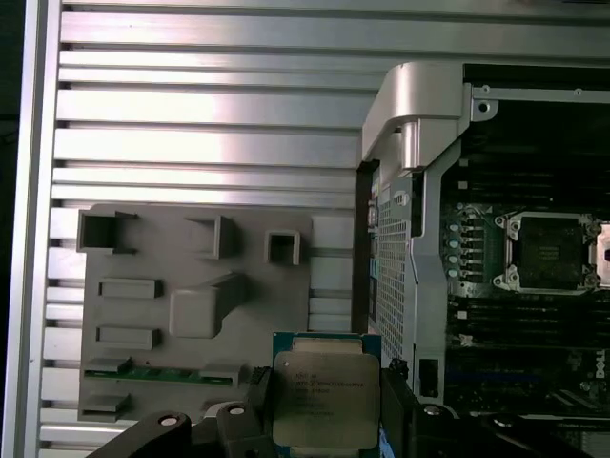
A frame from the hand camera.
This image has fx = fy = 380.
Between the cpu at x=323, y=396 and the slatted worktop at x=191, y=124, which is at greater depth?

The slatted worktop

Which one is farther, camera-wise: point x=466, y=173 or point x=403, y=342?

Point x=466, y=173

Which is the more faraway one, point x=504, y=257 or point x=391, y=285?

Point x=504, y=257

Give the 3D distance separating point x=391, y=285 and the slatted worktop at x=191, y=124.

252 millimetres

